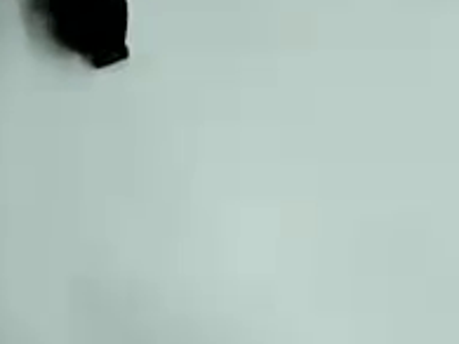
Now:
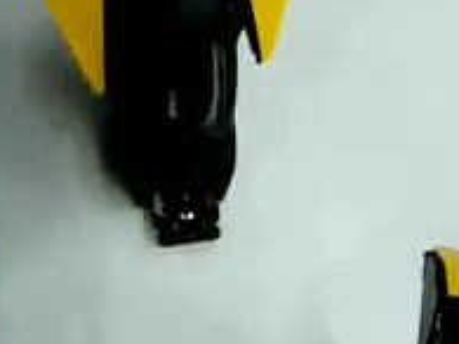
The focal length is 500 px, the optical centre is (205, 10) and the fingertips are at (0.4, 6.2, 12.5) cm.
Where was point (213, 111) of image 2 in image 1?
out of view
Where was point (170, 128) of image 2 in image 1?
out of view
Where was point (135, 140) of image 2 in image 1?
[76, 6]
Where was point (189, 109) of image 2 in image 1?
out of view
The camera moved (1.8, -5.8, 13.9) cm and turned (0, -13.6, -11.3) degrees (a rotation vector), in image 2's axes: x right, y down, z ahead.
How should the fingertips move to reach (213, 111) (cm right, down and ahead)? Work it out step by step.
Match in image 1: out of view, so can't triangulate
Depth ≈ 16.3 cm
Right of the camera = (x − centre x) × depth ÷ focal length = (213 − 205) × 16.3 ÷ 500 = 0.3 cm
Down from the camera = (y − centre y) × depth ÷ focal length = (111 − 10) × 16.3 ÷ 500 = 3.3 cm
Offset = (right, down, depth) − fingertips = (0.3, 3.3, 16.3) − (0.4, 6.2, 12.5) = (-0.1, -2.9, 3.8) cm
If I closed now, would that point be between the fingertips? no
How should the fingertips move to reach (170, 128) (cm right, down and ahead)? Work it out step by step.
Match in image 1: out of view, so can't triangulate
Depth ≈ 16.6 cm
Right of the camera = (x − centre x) × depth ÷ focal length = (170 − 205) × 16.6 ÷ 500 = -1.2 cm
Down from the camera = (y − centre y) × depth ÷ focal length = (128 − 10) × 16.6 ÷ 500 = 3.9 cm
Offset = (right, down, depth) − fingertips = (-1.2, 3.9, 16.6) − (0.4, 6.2, 12.5) = (-1.6, -2.3, 4.1) cm
If I closed now, would that point be between the fingertips? no
